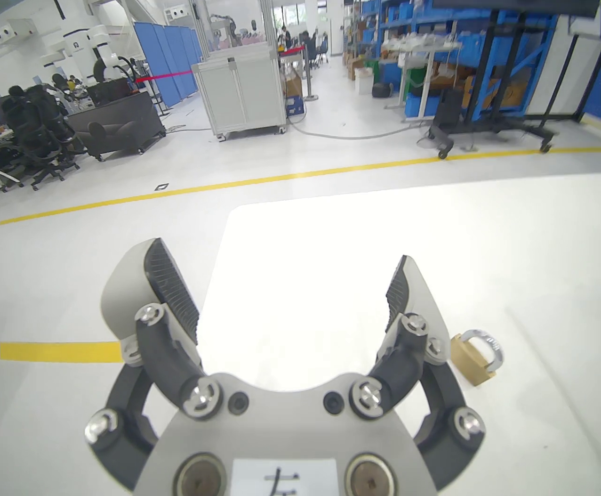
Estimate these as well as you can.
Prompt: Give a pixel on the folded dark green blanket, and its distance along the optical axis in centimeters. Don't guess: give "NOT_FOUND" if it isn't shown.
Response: NOT_FOUND

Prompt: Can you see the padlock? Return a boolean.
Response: true

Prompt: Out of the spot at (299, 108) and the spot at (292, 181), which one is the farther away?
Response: spot at (299, 108)

